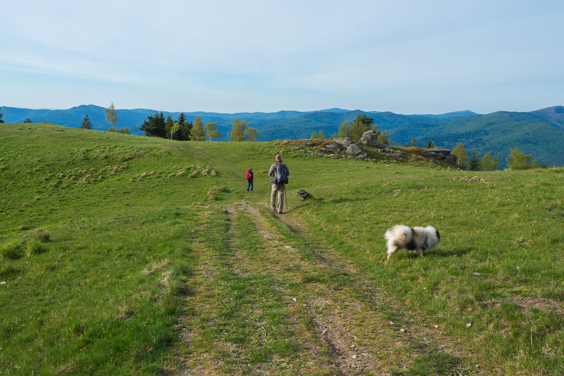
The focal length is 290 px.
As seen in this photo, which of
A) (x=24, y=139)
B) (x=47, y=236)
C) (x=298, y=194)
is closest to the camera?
(x=47, y=236)

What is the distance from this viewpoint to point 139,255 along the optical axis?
12703 mm

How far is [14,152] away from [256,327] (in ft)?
210

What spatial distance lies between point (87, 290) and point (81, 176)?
38.5 meters

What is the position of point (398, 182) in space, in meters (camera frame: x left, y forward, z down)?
(-9.32, 22.75, -0.46)

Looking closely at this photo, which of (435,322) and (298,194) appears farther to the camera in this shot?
(298,194)

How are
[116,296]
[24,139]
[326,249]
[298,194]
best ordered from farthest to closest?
1. [24,139]
2. [298,194]
3. [326,249]
4. [116,296]

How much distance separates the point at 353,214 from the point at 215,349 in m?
12.3

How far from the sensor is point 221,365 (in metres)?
5.31

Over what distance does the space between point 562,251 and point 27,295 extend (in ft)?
58.8

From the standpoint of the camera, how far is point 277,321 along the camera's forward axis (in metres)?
6.81

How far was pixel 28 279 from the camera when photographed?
1119cm

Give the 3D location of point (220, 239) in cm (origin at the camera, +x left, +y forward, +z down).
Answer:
(301, 1393, 250)

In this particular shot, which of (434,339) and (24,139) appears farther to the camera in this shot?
(24,139)

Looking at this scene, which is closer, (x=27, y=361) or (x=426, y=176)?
(x=27, y=361)

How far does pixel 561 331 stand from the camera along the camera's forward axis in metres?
5.29

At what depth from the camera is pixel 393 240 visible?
33.2 feet

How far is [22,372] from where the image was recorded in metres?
5.76

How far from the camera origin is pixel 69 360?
19.1ft

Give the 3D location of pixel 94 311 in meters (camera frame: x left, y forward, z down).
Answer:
(5.19, 7.88, 3.42)

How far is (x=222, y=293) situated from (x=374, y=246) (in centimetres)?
655

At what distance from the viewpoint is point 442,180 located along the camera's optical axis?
22047 mm

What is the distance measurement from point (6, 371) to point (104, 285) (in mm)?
4197
